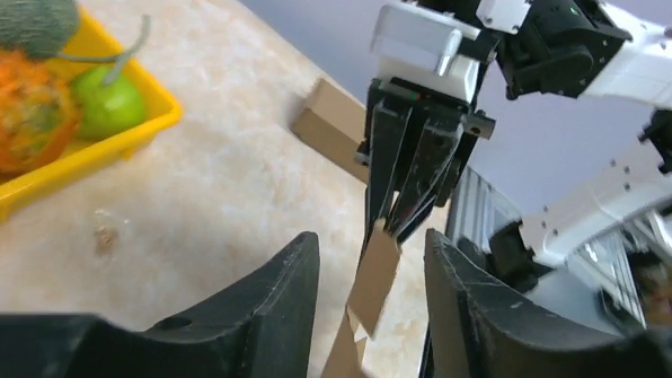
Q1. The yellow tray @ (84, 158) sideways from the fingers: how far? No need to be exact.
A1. Left by 24 centimeters

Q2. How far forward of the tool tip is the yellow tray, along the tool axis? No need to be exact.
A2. 17 centimeters

